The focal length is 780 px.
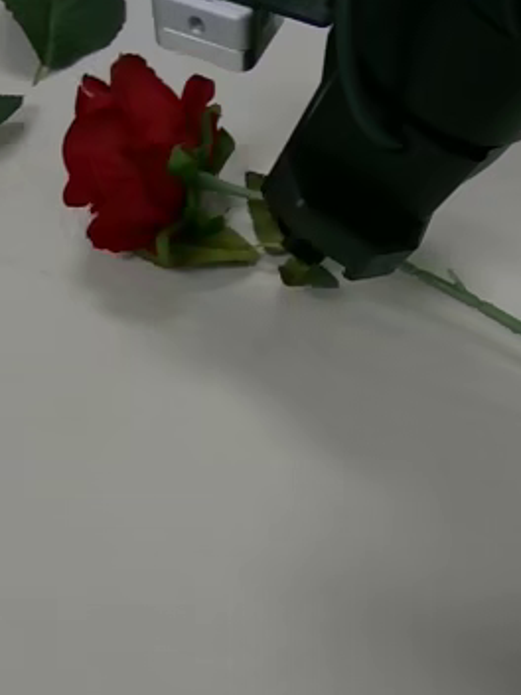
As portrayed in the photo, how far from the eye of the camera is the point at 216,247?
0.413m

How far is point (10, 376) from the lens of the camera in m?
0.389

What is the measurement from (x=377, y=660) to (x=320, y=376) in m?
0.137

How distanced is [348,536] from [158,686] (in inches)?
4.04

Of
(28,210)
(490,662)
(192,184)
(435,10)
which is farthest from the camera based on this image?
(28,210)

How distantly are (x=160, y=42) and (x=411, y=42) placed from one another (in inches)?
4.72

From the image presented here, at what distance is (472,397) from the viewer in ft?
1.197

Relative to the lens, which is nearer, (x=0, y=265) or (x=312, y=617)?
(x=312, y=617)

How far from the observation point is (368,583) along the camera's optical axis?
0.322 metres

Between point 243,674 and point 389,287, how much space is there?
0.670 feet

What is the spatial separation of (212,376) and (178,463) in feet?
0.157

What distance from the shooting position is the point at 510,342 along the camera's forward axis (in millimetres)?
379

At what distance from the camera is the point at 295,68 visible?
1.602ft

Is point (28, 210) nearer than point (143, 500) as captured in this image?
No

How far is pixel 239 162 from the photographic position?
17.78 inches

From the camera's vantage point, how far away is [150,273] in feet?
1.364

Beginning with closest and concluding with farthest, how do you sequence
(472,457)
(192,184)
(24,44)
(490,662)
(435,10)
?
1. (435,10)
2. (490,662)
3. (472,457)
4. (192,184)
5. (24,44)

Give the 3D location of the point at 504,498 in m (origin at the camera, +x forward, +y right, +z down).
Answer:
(0.337, 0.110, 0.068)

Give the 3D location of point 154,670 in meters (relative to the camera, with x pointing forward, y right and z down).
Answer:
(0.310, -0.044, 0.134)

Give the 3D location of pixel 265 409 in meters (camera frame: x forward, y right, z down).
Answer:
(0.369, 0.003, 0.030)

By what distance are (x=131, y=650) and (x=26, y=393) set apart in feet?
0.451

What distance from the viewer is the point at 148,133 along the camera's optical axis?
1.234ft
